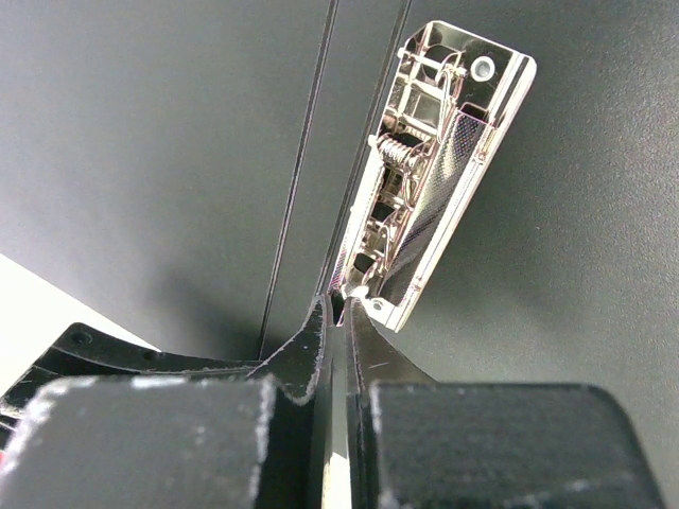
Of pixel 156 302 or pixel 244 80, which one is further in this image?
pixel 156 302

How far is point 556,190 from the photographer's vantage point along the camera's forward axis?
108 millimetres

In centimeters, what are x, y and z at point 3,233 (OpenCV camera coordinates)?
(-22.5, -1.6, 27.1)

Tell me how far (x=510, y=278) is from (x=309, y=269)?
75 mm

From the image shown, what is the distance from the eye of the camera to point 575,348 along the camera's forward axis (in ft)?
0.422

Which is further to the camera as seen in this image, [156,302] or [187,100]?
[156,302]

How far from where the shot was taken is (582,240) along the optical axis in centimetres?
11.2

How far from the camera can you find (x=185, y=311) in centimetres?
21.9

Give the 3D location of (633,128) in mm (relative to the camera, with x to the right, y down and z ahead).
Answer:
(66, -30, 94)

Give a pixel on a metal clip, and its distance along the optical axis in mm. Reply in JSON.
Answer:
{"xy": [430, 181], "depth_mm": 117}

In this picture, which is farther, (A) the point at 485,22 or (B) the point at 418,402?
(A) the point at 485,22

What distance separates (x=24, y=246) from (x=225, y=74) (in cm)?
22.1

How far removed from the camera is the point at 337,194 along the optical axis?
5.54 inches

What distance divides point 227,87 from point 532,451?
14.0 cm

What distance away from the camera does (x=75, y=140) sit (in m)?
0.189

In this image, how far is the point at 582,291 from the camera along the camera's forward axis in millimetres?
118

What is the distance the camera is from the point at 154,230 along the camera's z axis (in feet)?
0.642
